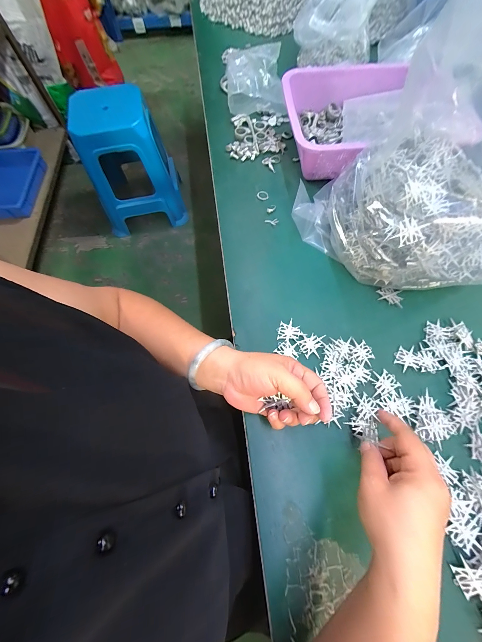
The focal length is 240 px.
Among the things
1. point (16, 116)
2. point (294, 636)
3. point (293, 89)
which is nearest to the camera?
point (294, 636)

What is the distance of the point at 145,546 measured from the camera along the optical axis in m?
0.149

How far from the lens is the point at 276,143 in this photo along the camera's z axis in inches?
19.22

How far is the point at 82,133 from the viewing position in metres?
0.898

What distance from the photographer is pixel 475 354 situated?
0.326 metres

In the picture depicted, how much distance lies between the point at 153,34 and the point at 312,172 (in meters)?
2.348

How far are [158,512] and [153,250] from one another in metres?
1.291

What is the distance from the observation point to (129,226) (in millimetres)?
1292

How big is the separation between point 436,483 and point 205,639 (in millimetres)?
197

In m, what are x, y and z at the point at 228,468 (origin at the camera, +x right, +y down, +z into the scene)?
(-0.015, 0.178, 0.293)

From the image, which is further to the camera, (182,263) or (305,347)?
(182,263)

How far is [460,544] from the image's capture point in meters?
0.254

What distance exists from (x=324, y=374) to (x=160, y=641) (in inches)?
10.33

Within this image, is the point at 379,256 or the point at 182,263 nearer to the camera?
the point at 379,256

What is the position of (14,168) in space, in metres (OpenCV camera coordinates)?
(-1.085, -0.730, 1.167)

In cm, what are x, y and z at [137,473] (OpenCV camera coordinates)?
(-7.1, 10.5, 16.7)

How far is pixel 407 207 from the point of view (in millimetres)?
295

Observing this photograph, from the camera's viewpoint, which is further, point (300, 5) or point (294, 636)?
point (300, 5)

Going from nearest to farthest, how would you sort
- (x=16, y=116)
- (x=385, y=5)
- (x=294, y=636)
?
1. (x=294, y=636)
2. (x=385, y=5)
3. (x=16, y=116)

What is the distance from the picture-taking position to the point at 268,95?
0.506 m

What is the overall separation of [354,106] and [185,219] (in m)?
1.053

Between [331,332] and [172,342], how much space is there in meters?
0.216

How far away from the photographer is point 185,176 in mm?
1421
